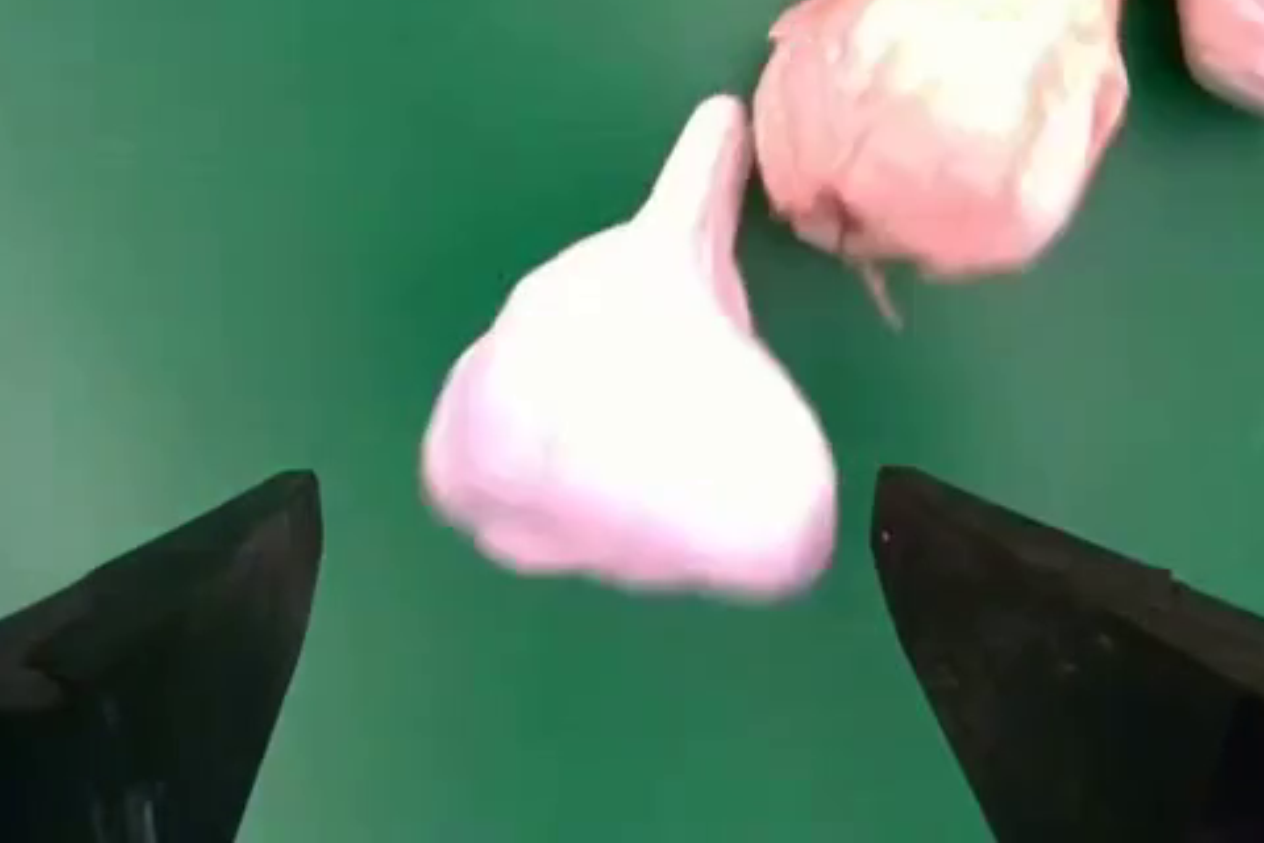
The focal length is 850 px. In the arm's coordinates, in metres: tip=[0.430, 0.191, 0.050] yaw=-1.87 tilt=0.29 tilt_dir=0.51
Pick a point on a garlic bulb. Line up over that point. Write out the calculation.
Garlic bulb: pixel (630, 457)
Going straight down, the gripper lands at: (598, 510)
Error right in the image ≈ 0.005 m
Error up in the image ≈ 0.008 m
Image right, in the arm's axes = (cos(yaw), sin(yaw)) = (cos(-1.87), sin(-1.87)) = (-0.295, -0.956)
Image up, in the arm's axes = (-sin(yaw), cos(yaw)) = (0.956, -0.295)
Move = error right · image right + error up · image up = 0.005 · (-0.295, -0.956) + 0.008 · (0.956, -0.295) = (0.006, -0.007) m
Goal = tip + move = (0.430, 0.191) + (0.006, -0.007) = (0.436, 0.184) m
Distance to move = √(0.006² + (-0.007)²) = 0.009 m
Lined up to begin with (within 0.02 m)? 0.009 < 0.02, so yes
